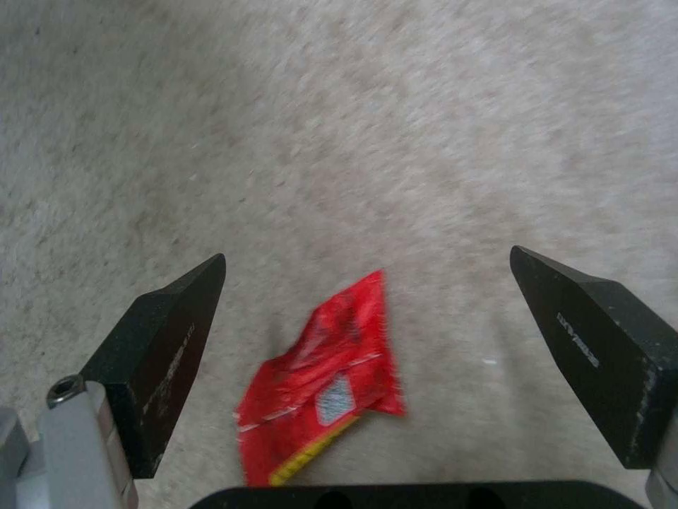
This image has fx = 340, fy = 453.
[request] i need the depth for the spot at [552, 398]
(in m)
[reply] 0.141
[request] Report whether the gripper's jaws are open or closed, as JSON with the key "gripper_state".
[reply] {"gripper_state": "open"}
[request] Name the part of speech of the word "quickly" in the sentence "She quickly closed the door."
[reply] The word "quickly" is an adverb in that sentence.
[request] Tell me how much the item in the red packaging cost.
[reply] The photo doesn't show a price, so I can't tell what it cost.
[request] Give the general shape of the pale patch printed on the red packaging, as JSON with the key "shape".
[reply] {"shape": "rectangular"}
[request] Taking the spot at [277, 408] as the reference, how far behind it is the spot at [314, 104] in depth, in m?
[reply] 0.047
